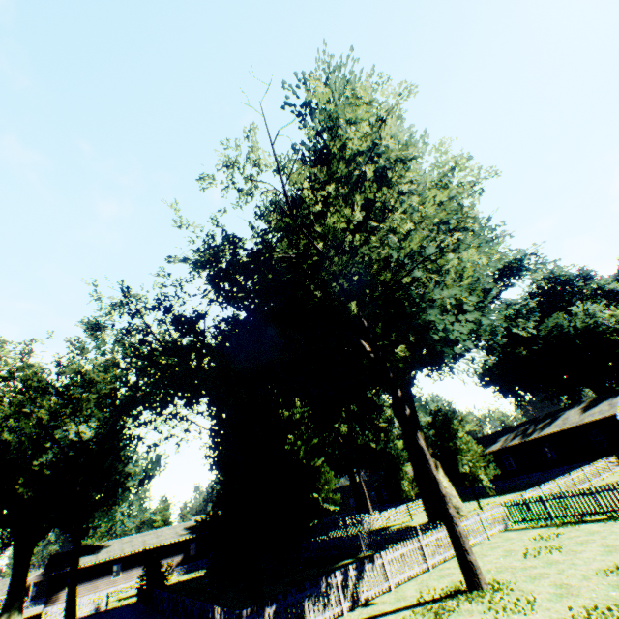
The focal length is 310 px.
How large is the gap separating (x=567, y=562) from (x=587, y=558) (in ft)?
2.12

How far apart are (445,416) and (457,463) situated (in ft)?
12.7

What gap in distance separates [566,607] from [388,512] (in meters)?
35.8

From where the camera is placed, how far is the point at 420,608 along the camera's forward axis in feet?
34.0

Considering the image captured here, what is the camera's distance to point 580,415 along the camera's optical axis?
33625 mm

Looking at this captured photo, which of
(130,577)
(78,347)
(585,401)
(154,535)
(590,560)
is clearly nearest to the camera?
(590,560)

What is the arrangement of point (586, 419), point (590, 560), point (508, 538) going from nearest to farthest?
point (590, 560) < point (508, 538) < point (586, 419)

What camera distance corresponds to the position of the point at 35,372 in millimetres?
24625

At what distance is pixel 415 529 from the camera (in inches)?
754

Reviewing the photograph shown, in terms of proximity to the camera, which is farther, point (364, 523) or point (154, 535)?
point (154, 535)

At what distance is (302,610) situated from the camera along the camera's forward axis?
11.2 m

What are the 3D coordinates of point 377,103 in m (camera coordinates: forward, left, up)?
(24.89, -5.48, 16.61)

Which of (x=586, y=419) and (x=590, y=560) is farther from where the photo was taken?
(x=586, y=419)

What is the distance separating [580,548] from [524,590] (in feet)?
13.9

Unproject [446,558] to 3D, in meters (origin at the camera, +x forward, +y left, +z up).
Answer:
(15.07, -6.66, -12.13)

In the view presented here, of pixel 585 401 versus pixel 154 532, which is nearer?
pixel 585 401

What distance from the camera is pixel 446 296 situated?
16.9 m

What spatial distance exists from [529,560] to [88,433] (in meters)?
45.5

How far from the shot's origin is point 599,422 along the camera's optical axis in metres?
31.8

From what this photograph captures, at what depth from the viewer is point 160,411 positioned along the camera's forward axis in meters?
21.2

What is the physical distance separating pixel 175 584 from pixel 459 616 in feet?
134

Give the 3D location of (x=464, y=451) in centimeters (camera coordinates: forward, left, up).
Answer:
(2102, -1054, -962)

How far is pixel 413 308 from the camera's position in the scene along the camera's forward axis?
19.0 meters
